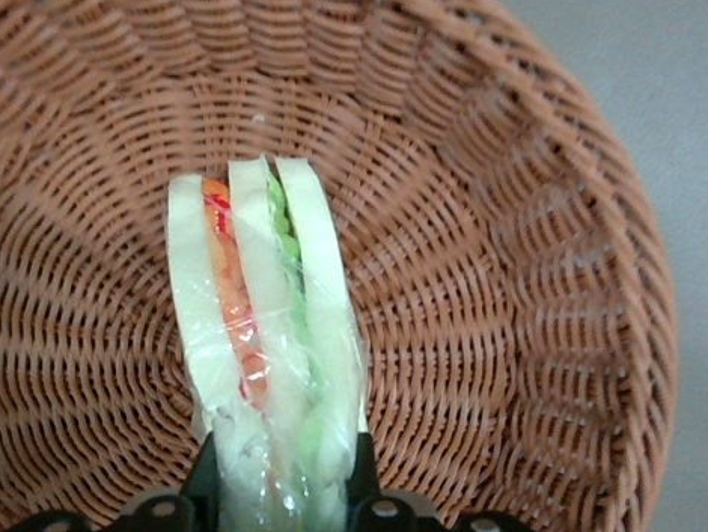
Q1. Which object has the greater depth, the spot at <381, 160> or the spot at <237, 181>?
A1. the spot at <381, 160>

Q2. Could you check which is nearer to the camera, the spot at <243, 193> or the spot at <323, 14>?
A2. the spot at <243, 193>

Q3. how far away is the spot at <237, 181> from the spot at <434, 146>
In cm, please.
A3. 8.8 cm

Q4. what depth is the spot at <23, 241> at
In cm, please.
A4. 22.0 cm

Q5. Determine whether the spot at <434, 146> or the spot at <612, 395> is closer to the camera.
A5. the spot at <612, 395>

